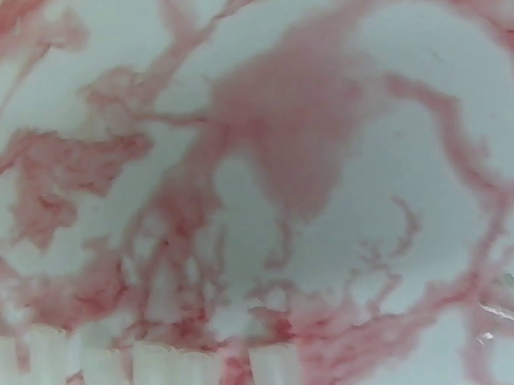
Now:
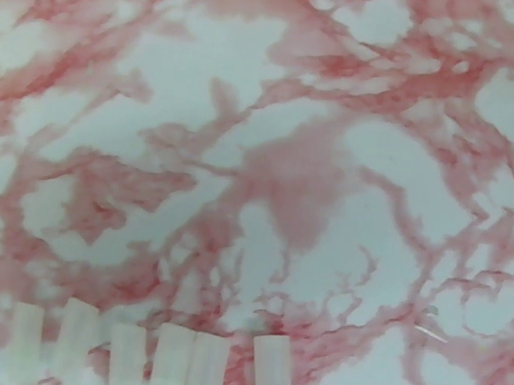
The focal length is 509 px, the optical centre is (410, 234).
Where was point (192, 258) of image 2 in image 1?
[160, 249]
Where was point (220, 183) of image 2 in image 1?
[183, 137]
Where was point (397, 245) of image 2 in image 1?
[451, 188]
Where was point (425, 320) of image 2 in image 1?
[496, 295]
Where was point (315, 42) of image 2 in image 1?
out of view
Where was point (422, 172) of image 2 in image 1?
[483, 69]
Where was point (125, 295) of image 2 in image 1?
[91, 309]
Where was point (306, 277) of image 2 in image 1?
[316, 254]
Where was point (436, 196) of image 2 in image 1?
[508, 104]
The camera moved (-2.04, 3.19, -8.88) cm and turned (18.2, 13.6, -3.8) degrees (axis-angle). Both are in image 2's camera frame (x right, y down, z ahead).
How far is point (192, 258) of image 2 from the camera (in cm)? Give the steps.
Match in image 1: (160, 249)
Lens distortion: too large to triangulate
Depth ≈ 21.0 cm
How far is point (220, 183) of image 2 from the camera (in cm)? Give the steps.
Match in image 1: (183, 137)
Lens distortion: too large to triangulate
Depth ≈ 22.3 cm
